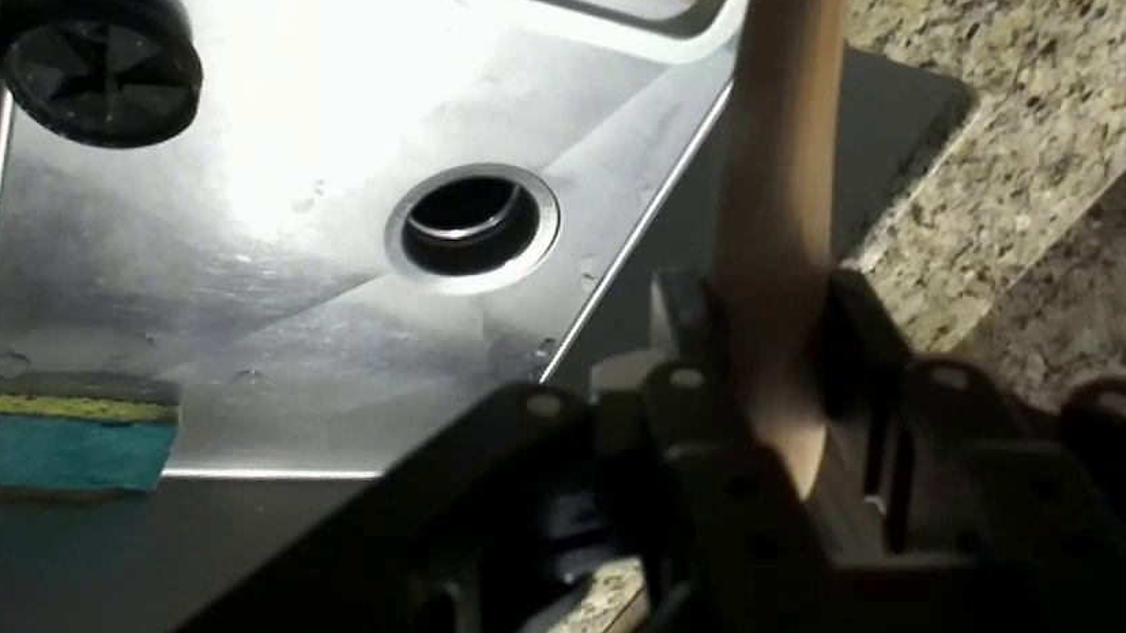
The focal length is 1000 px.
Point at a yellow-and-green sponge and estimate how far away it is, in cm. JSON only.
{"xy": [75, 447], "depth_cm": 64.5}
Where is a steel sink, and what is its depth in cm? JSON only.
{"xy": [296, 149], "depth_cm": 56.1}
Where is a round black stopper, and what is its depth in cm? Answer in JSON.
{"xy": [102, 72], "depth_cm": 46.9}
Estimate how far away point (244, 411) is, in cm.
70.9
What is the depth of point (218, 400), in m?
0.69
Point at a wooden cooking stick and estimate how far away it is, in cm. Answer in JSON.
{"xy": [794, 52], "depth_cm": 17.0}
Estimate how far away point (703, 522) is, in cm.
9.3
